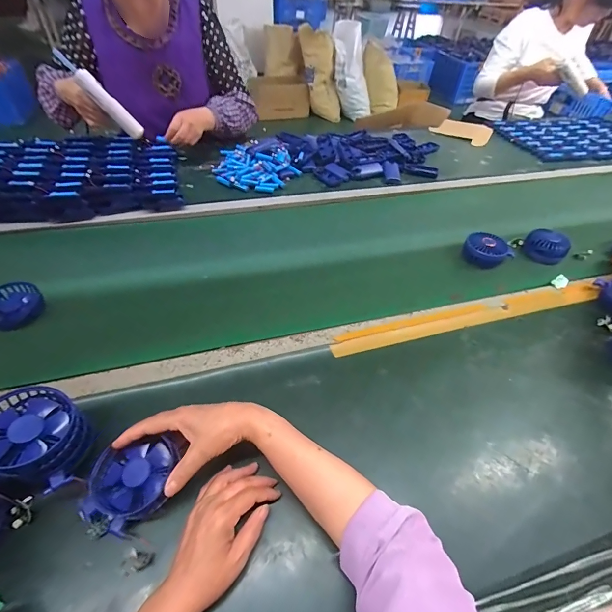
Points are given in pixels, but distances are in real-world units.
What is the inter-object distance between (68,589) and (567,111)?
2063 mm

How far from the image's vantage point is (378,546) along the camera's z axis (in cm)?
32.4

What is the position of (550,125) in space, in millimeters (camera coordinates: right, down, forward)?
(878, -649, 1209)

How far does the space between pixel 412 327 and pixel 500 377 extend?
155 millimetres

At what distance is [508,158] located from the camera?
40.86 inches

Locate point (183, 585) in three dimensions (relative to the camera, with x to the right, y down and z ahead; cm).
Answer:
(-11.8, 27.0, 32.5)

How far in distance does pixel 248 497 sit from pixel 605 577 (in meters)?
0.413

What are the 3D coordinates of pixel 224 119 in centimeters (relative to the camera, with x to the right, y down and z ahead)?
(-23.6, -54.1, 97.7)

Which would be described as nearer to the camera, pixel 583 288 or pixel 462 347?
pixel 462 347

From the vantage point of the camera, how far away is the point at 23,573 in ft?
1.152

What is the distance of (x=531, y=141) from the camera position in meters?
1.108

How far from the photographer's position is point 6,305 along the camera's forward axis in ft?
1.939

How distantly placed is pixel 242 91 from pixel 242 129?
0.351 feet

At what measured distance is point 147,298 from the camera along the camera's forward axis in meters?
0.643

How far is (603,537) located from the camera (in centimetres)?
39.9

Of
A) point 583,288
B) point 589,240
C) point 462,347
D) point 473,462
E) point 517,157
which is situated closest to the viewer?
point 473,462

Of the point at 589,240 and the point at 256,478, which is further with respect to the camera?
the point at 589,240

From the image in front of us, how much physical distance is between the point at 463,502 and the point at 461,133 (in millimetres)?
1172

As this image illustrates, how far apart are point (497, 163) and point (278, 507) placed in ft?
3.574

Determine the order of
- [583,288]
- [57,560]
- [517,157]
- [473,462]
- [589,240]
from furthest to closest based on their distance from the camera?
[517,157], [589,240], [583,288], [473,462], [57,560]

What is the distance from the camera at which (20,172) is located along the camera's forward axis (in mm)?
786

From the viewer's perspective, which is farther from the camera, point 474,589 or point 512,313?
point 512,313

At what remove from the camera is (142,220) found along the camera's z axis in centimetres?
76.5
